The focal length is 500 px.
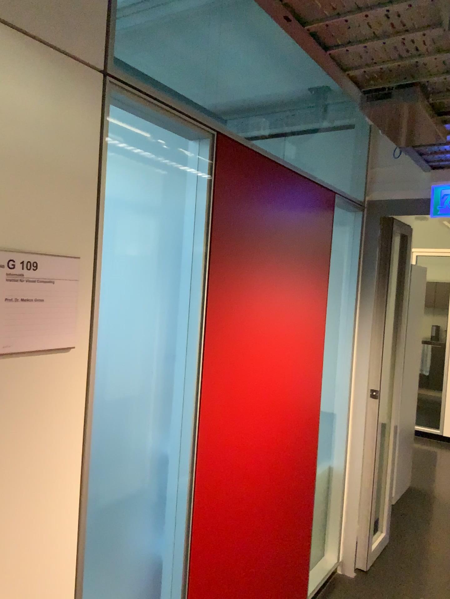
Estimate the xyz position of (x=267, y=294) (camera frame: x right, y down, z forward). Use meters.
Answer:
(0.17, 0.01, 1.95)

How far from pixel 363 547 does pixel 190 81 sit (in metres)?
3.27

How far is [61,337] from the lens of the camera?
1.13m

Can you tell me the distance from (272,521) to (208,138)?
1588mm

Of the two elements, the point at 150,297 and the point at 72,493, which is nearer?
the point at 72,493

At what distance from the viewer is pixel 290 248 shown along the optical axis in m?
2.10

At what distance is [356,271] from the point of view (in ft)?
9.43

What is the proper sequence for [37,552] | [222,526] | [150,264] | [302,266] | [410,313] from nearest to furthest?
[37,552]
[150,264]
[222,526]
[302,266]
[410,313]

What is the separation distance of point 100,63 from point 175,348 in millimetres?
852

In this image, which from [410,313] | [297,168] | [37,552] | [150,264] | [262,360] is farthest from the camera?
[410,313]

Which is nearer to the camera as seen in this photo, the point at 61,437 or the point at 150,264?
the point at 61,437

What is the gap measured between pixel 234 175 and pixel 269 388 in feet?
2.82

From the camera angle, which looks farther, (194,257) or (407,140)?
(407,140)

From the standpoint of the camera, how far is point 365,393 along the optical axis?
292 centimetres

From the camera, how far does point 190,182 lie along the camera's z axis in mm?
1604

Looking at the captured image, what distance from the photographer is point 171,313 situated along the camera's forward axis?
162cm

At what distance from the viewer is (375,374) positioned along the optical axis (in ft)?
9.71

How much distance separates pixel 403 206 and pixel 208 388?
1.73 meters

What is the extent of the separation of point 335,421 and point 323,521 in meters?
0.55

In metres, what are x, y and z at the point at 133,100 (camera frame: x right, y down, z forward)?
(-0.23, -0.49, 1.29)

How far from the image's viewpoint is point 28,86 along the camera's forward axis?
102cm

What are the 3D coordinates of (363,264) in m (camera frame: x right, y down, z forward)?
(0.80, -0.16, 2.87)

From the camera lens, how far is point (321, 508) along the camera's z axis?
2748 mm
